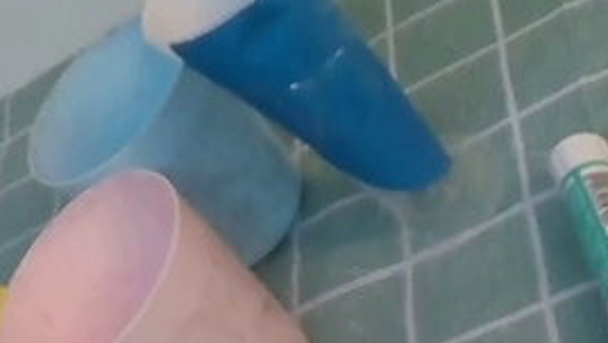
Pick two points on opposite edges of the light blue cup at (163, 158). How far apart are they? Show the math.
Real size ≈ 10.7 cm
Endpoints: (58, 79), (276, 243)
Size in pixels = √((276 - 58)² + (243 - 79)²) = 273 px
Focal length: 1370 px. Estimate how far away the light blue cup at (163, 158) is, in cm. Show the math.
Distance from the camera = focal length · real size / size in pixels = 1370 · 10.7 / 273 = 53.7 cm
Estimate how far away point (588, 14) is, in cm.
49.0
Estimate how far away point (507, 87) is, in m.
0.493
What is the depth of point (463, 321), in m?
0.436
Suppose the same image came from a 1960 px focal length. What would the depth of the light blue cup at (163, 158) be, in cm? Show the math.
Distance from the camera = focal length · real size / size in pixels = 1960 · 10.7 / 273 = 76.8 cm
